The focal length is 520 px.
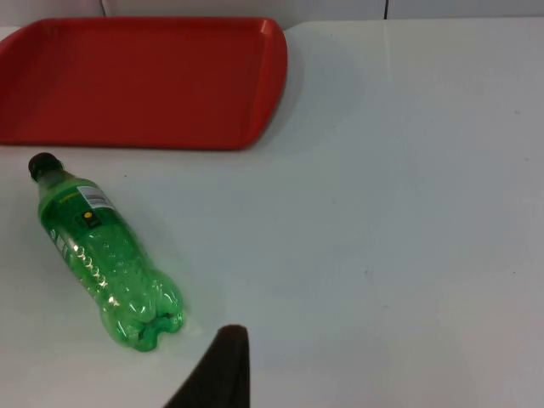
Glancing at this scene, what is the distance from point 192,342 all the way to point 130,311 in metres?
0.060

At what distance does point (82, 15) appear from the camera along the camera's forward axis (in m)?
0.745

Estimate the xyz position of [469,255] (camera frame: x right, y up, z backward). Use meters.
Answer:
(0.177, -0.033, -0.465)

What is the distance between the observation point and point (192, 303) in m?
0.450

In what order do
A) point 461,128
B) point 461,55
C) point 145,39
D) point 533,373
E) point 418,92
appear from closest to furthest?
point 533,373 → point 461,128 → point 418,92 → point 461,55 → point 145,39

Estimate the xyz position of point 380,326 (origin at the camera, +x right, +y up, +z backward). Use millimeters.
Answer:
(89, -89, -425)

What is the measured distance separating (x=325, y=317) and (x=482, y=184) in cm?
21.8

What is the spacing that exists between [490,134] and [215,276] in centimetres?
33.4

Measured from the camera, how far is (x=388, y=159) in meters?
0.548

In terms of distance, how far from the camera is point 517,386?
0.387 metres

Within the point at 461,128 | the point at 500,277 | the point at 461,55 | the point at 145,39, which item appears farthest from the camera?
the point at 145,39

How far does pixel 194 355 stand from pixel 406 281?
19.1cm

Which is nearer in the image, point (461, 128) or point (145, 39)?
point (461, 128)

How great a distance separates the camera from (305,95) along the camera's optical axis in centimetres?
62.6

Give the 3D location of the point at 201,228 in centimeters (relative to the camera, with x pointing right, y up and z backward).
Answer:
(-6.8, -0.9, -50.4)

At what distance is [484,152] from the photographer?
0.546m

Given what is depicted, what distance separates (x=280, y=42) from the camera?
672 mm

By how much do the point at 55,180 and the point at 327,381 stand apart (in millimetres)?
305

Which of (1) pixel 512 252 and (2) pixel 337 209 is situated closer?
(1) pixel 512 252

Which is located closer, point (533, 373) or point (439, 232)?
point (533, 373)

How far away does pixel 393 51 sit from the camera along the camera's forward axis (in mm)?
672

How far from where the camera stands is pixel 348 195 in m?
0.520

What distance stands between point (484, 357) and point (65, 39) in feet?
2.171
